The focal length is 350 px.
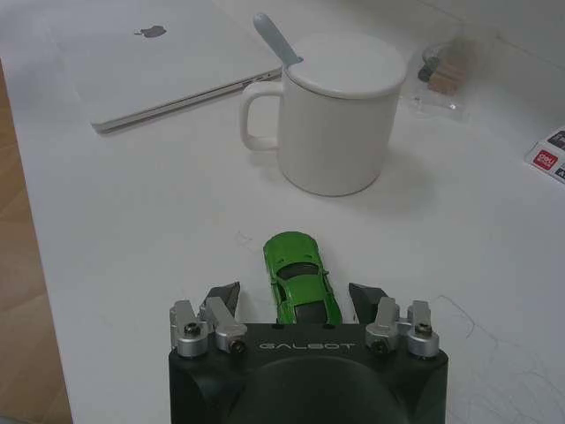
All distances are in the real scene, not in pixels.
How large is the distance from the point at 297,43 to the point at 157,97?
6.76 inches

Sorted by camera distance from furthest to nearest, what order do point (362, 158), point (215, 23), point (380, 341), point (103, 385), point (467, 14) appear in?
point (467, 14)
point (215, 23)
point (362, 158)
point (103, 385)
point (380, 341)

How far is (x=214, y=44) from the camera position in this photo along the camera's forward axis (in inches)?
16.48

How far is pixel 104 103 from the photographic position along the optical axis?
1.134 feet

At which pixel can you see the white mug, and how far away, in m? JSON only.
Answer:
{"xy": [340, 116], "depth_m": 0.226}

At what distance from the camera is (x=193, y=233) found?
260 mm

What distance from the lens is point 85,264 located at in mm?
243

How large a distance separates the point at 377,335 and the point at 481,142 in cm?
28.2

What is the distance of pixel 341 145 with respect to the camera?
0.799 ft

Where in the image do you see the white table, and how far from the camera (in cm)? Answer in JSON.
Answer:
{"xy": [133, 230], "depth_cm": 26.1}

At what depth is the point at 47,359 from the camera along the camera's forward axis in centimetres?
88.6

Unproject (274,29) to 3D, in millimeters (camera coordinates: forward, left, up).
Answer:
(216, 3, 117)

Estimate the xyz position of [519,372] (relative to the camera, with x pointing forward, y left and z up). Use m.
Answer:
(0.202, -0.142, -0.092)

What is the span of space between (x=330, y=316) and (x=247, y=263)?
7.3 cm

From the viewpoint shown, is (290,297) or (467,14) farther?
(467,14)

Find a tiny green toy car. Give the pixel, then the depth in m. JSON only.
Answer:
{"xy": [299, 276], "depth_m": 0.212}

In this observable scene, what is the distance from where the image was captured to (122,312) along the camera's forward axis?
0.726 feet

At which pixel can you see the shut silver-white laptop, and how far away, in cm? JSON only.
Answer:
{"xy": [151, 53], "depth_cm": 40.7}

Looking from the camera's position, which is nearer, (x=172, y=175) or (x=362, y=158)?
(x=362, y=158)

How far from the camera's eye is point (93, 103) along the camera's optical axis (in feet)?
1.14

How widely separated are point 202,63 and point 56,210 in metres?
0.23
